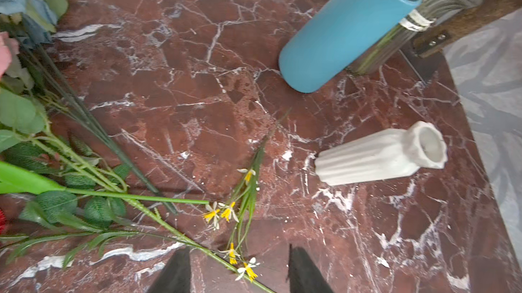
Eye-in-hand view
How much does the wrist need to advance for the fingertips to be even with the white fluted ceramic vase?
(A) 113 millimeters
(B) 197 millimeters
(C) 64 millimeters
(B)
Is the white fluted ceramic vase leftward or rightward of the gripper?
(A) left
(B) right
(B)
